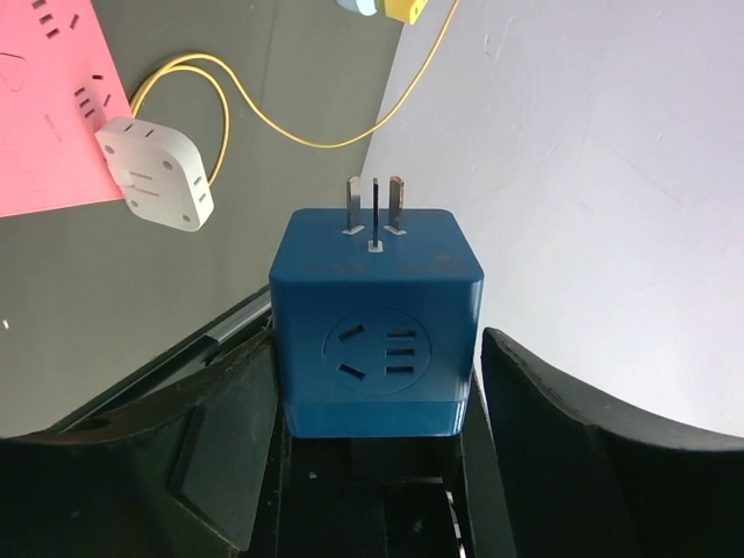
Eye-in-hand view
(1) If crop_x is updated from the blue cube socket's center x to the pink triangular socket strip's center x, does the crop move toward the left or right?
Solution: Left.
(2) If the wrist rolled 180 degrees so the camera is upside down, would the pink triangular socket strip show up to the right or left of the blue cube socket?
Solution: Right.
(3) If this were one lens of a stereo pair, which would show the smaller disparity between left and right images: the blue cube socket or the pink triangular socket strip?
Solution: The pink triangular socket strip.
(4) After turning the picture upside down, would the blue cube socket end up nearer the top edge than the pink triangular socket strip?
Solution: Yes.
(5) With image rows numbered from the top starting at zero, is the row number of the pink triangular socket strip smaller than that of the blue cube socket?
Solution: Yes.
